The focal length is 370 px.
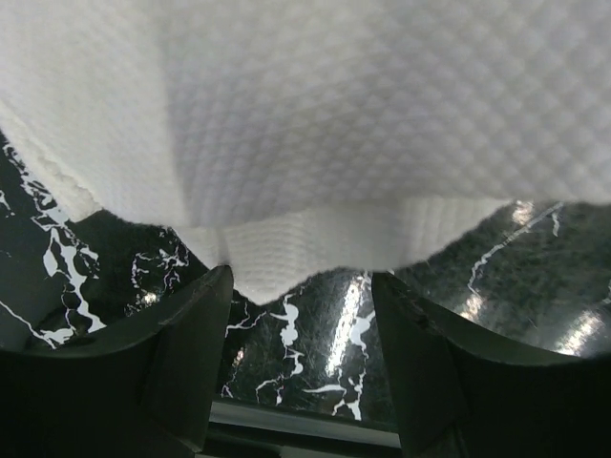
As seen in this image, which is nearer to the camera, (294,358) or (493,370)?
(493,370)

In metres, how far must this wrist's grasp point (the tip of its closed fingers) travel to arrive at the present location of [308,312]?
0.029

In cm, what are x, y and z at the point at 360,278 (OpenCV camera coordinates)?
(2.3, 1.9, 15.8)

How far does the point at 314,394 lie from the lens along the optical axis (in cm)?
20.9

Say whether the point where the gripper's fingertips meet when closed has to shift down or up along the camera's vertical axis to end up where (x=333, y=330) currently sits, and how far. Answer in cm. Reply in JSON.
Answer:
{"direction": "down", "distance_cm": 2.7}

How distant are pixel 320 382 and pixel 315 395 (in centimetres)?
1.3

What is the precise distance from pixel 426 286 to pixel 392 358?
0.047 meters

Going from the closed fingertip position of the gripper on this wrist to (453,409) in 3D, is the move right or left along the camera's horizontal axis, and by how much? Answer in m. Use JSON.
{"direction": "right", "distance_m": 0.030}

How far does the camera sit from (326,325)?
0.578 feet

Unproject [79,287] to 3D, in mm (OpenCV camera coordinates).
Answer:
(-110, 27, 178)

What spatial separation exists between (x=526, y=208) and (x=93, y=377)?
0.452ft

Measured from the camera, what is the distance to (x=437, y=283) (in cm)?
15.5

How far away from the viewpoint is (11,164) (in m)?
0.143

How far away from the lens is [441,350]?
0.076 m

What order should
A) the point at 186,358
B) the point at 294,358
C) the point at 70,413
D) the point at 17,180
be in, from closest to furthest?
the point at 70,413 < the point at 186,358 < the point at 17,180 < the point at 294,358

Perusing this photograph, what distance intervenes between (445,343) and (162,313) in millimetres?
68

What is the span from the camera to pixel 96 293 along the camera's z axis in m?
0.179

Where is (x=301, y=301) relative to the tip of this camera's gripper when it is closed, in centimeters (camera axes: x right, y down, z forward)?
(-0.1, 1.2, 2.0)

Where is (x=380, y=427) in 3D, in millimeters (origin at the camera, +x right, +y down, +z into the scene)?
(44, 117, 221)

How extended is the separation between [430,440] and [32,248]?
0.178 m

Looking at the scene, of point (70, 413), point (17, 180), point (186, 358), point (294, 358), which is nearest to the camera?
point (70, 413)

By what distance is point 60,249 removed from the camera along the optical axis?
16.5 cm

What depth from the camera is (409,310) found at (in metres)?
0.101

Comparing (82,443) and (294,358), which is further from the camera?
(294,358)

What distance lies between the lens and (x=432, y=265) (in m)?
0.150

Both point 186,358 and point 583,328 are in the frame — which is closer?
point 186,358

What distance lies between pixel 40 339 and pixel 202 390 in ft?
0.492
